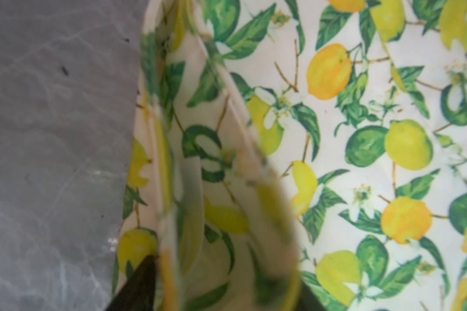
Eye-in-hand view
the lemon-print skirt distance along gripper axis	30 mm
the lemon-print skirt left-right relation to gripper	right
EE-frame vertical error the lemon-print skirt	up by 39 mm
